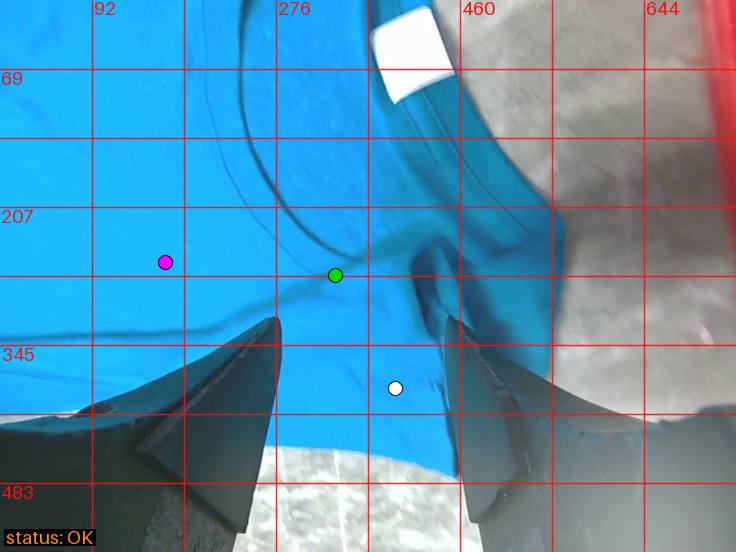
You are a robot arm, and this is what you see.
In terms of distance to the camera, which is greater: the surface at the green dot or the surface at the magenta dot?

The surface at the magenta dot

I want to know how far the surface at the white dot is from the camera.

22.3 cm

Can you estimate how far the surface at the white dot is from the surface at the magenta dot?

14.8 cm

